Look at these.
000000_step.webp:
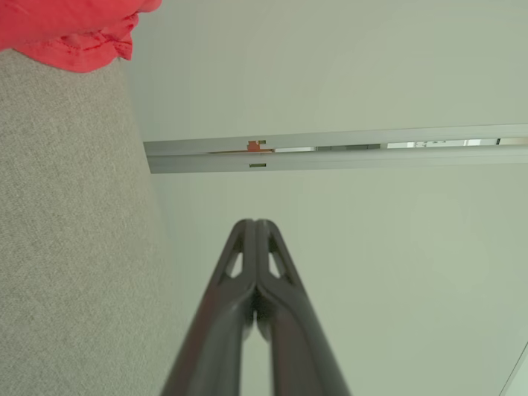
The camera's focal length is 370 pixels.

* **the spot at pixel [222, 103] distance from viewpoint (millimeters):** 698
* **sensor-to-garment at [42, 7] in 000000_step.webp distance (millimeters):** 155
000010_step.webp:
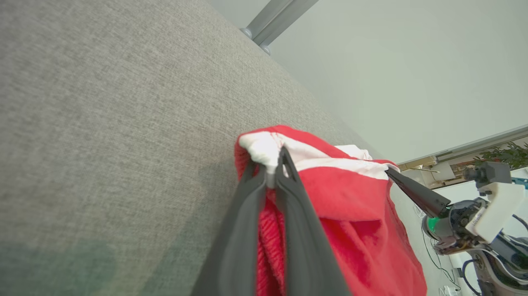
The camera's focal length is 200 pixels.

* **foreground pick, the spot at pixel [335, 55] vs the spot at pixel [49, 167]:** spot at pixel [49, 167]
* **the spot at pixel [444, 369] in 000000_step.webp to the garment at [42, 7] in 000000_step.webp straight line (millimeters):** 1322
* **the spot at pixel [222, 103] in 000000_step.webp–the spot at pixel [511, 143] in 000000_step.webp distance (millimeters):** 575
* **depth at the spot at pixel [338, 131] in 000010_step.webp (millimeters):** 311
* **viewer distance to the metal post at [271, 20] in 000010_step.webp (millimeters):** 492
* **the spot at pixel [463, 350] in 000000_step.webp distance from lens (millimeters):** 1074
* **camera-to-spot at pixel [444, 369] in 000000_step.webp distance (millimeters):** 1124
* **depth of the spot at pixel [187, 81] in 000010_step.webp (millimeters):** 135
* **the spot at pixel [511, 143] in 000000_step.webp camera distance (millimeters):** 740
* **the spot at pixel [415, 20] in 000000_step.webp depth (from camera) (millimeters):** 627
